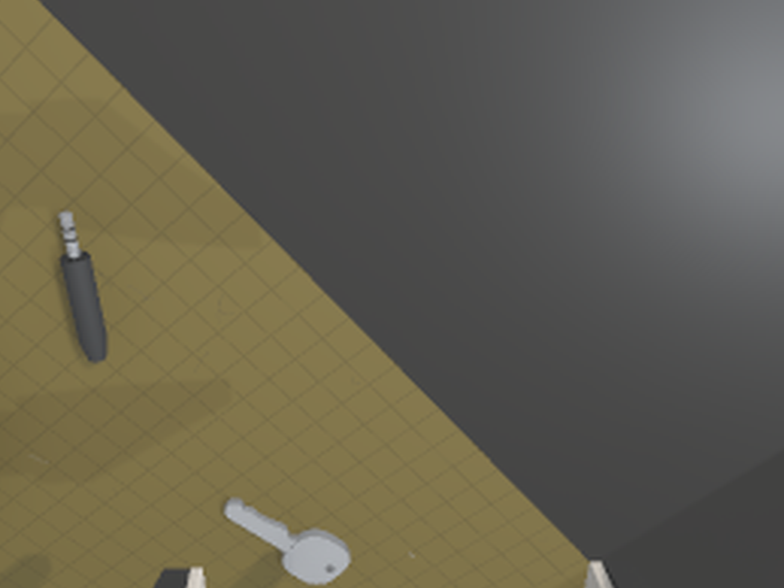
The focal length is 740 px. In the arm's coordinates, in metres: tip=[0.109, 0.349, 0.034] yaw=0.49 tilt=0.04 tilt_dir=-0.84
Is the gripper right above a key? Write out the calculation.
Key: pixel (301, 550)
Going straight down, the gripper lands at: (365, 310)
Gap right in the picture: about -0.025 m
Gap up in the picture: about -0.100 m
Picture right, in the arm's axes = (cos(yaw), sin(yaw)) = (cos(0.49), sin(0.49)) = (0.882, 0.471)
Picture up, in the arm's axes = (-sin(yaw), cos(yaw)) = (-0.471, 0.882)
Move = gap right * picture right + gap up * picture up = -0.025 * (0.882, 0.471) + (-0.100) * (-0.471, 0.882) = (0.025, -0.100) m
Target = tip + move = (0.109, 0.349) + (0.025, -0.100) = (0.134, 0.249) m
Distance to move = sqrt(0.025^2 + (-0.100)^2) = 0.103 m
Lined up (within 0.02 m)? 0.103 >= 0.02, so no
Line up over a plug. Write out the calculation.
Plug: pixel (83, 295)
Going straight down, the gripper lands at: (365, 310)
Gap right in the picture: about -0.086 m
Gap up in the picture: about 0.013 m
Picture right, in the arm's axes = (cos(yaw), sin(yaw)) = (cos(0.49), sin(0.49)) = (0.882, 0.471)
Picture up, in the arm's axes = (-sin(yaw), cos(yaw)) = (-0.471, 0.882)
Move = gap right * picture right + gap up * picture up = -0.086 * (0.882, 0.471) + 0.013 * (-0.471, 0.882) = (-0.082, -0.029) m
Target = tip + move = (0.109, 0.349) + (-0.082, -0.029) = (0.027, 0.320) m
Distance to move = sqrt((-0.082)^2 + (-0.029)^2) = 0.087 m
Already lined up (within 0.02 m)? 0.087 >= 0.02, so no
